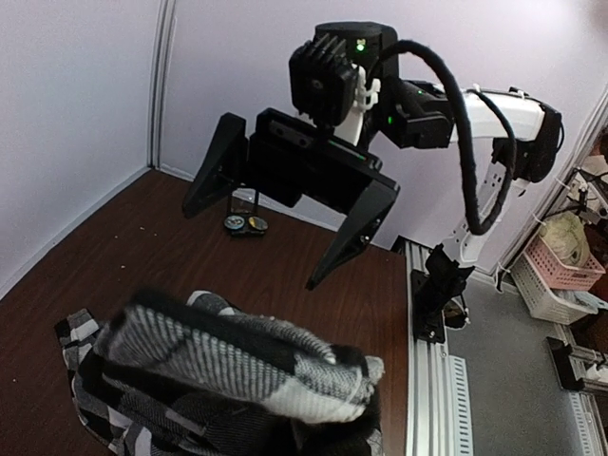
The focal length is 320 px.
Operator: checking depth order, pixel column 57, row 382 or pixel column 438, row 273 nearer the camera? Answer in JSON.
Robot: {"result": "pixel column 57, row 382"}
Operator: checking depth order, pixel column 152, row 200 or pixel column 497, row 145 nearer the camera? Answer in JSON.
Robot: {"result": "pixel column 497, row 145"}
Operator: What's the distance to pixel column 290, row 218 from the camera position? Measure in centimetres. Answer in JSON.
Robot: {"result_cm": 76.5}
